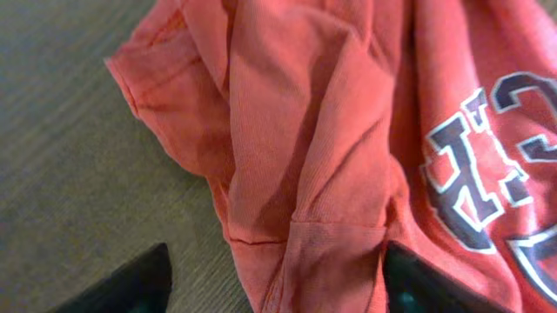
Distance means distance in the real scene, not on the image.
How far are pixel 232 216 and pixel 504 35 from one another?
0.474 feet

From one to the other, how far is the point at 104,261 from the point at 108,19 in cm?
12.8

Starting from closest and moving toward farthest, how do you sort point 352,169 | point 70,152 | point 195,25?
point 352,169 → point 195,25 → point 70,152

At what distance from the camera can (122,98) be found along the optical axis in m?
0.148

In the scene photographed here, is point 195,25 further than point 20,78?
No

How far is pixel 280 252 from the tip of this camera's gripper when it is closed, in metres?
0.009

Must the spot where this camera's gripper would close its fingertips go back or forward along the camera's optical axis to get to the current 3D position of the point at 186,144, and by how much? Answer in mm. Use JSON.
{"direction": "forward", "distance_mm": 30}

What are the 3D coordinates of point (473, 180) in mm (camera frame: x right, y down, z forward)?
(79, 9, 114)

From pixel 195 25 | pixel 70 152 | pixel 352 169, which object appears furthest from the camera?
pixel 70 152

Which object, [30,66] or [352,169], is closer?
[352,169]

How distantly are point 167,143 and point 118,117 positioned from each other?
4.1 centimetres

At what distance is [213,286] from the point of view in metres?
0.132

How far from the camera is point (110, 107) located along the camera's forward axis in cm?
14.7

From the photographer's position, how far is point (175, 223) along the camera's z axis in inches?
5.41

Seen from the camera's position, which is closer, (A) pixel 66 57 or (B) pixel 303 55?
(B) pixel 303 55

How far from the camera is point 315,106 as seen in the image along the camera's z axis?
105 mm

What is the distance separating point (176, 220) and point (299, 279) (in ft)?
0.236

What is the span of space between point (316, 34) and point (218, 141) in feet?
0.198

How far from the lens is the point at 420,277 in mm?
71

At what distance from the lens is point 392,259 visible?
87mm

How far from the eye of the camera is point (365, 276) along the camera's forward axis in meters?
0.097

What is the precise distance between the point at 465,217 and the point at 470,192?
1.1 centimetres

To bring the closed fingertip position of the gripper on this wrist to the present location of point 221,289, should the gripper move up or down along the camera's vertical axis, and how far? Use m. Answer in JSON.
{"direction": "down", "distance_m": 0.029}

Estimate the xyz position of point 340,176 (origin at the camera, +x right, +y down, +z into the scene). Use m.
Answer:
(0.021, 0.006, 0.097)

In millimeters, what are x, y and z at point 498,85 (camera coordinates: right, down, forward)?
(101, -33, 129)

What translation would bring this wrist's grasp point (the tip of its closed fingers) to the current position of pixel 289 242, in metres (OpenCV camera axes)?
(0.004, -0.005, 0.000)

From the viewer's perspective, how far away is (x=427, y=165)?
11.3 centimetres
